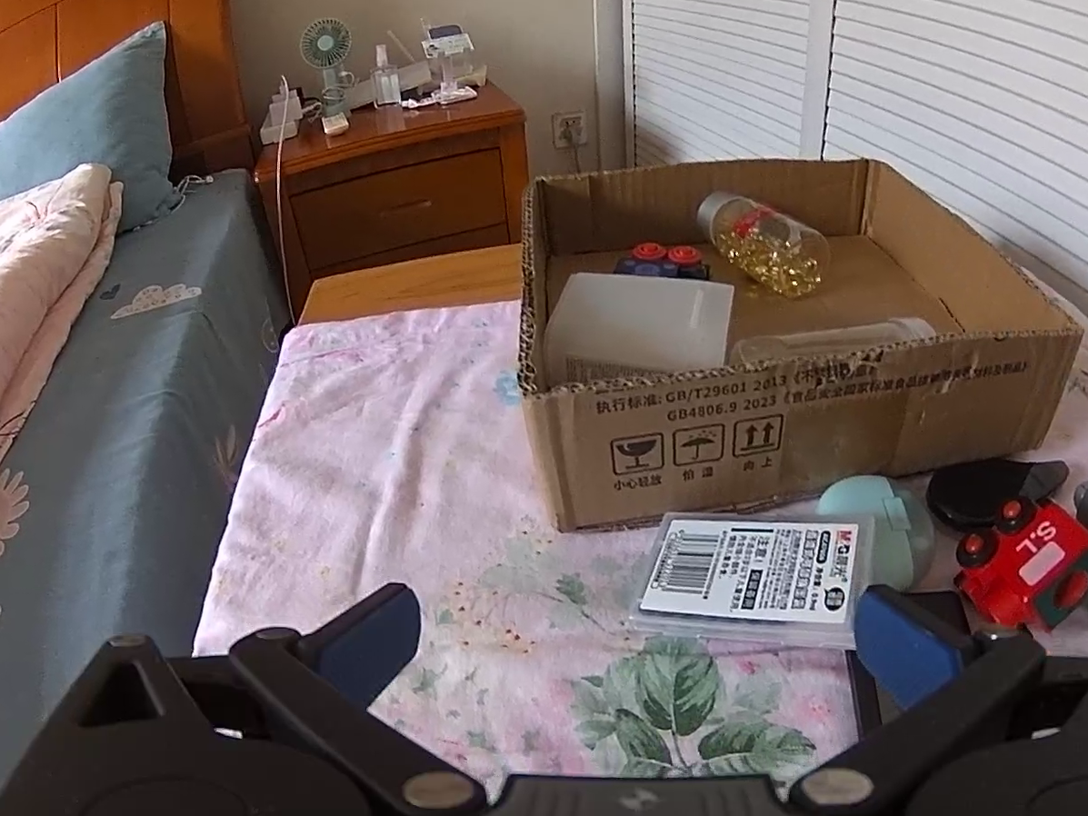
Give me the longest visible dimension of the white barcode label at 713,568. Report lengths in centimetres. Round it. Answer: About 8 centimetres.
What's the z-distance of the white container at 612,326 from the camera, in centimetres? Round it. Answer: I'd estimate 30 centimetres.
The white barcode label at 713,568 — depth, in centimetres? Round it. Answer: The camera is 25 centimetres from the white barcode label at 713,568.
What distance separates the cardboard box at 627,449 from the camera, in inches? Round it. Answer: Its depth is about 10 inches.
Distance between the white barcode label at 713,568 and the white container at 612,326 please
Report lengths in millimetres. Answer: Somewhere around 119 millimetres.
